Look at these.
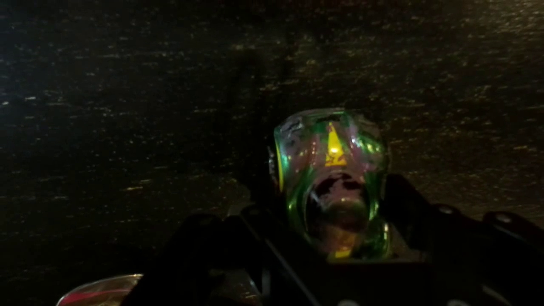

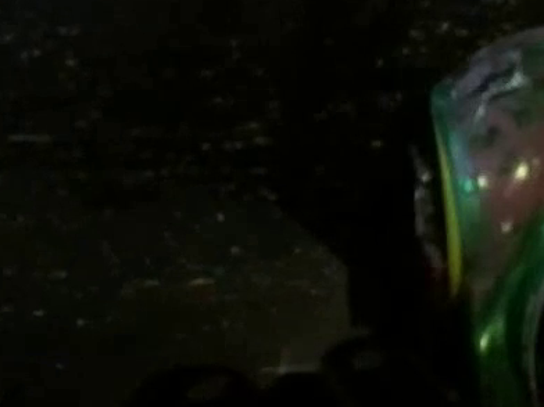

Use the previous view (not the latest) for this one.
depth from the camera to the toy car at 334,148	13.8 cm
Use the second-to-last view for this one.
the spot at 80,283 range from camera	17.8 cm
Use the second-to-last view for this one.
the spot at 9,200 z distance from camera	16.3 cm
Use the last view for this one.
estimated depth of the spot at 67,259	18.2 cm
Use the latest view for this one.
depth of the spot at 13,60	17.3 cm
